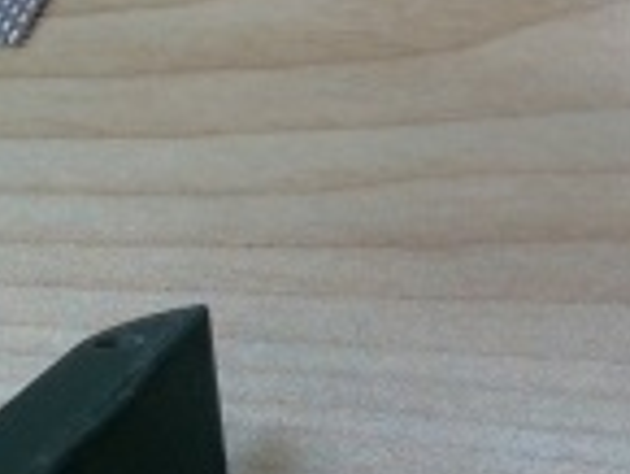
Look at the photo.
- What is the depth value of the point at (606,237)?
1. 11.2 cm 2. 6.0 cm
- 1
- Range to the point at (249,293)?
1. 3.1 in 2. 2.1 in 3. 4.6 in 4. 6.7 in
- 3
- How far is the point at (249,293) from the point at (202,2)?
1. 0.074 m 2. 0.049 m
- 2
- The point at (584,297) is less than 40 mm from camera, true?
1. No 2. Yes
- 1
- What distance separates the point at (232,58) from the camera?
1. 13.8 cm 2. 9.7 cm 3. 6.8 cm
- 1
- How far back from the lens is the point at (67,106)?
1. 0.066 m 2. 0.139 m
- 2
